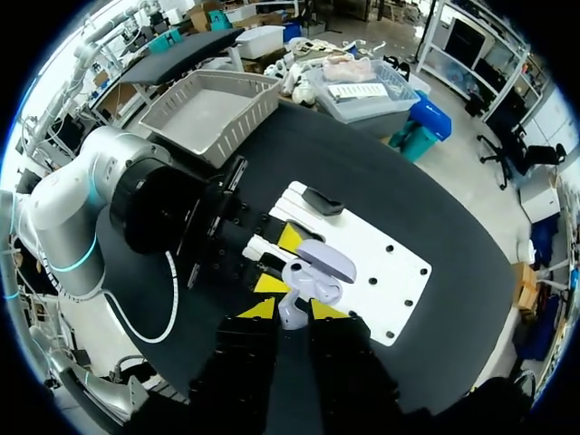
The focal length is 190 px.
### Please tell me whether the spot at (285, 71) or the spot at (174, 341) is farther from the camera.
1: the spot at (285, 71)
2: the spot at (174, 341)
1: the spot at (285, 71)

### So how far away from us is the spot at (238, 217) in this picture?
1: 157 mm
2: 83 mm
1: 157 mm

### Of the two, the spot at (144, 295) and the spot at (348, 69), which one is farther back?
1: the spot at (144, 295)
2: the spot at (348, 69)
2: the spot at (348, 69)

